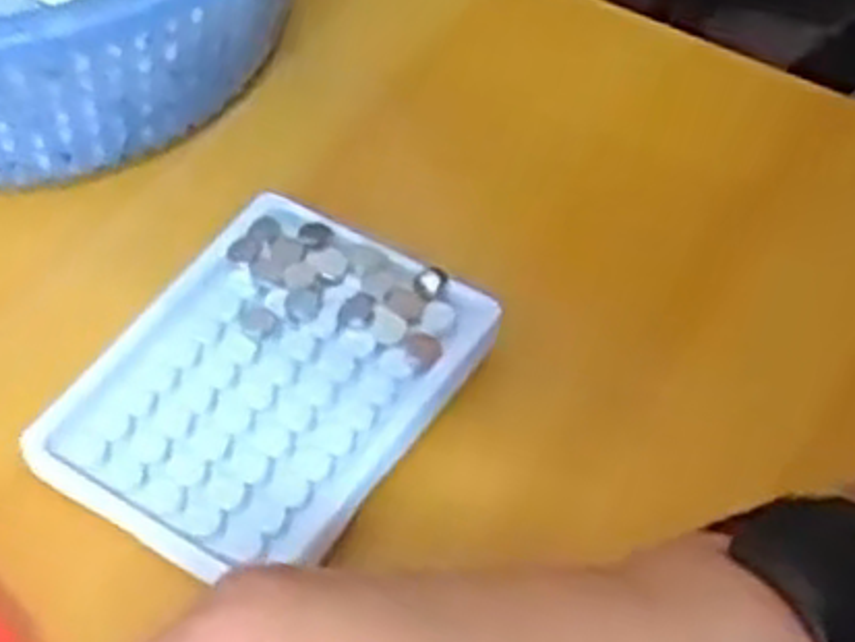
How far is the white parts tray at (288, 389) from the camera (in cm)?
46.5
